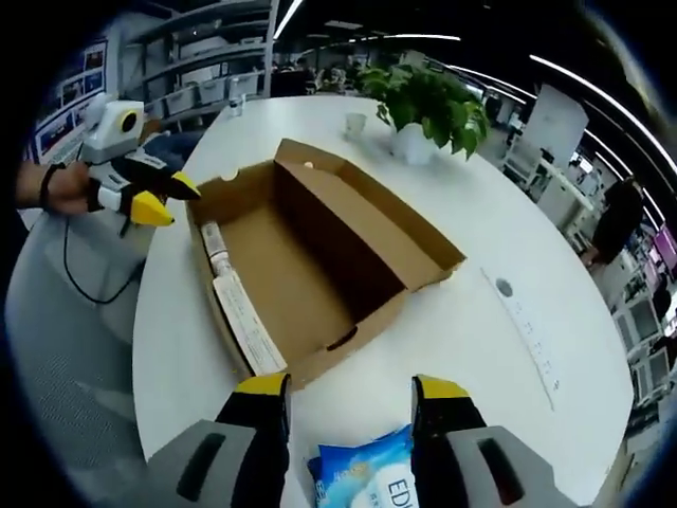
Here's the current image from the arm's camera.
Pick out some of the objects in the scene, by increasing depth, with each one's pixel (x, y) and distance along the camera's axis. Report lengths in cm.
- brown cardboard box: [326, 256]; 29.9 cm
- green potted plant: [426, 109]; 41.1 cm
- clear cup: [354, 125]; 60.0 cm
- white office chair: [523, 159]; 198.9 cm

